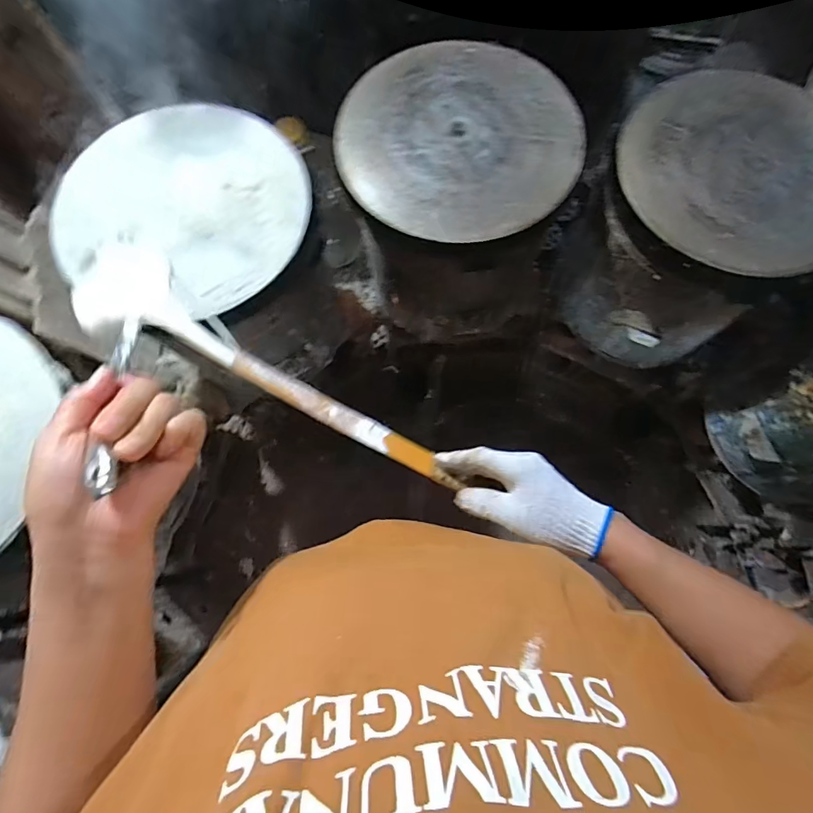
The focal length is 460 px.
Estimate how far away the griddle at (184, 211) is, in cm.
64.7
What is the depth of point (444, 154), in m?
0.637
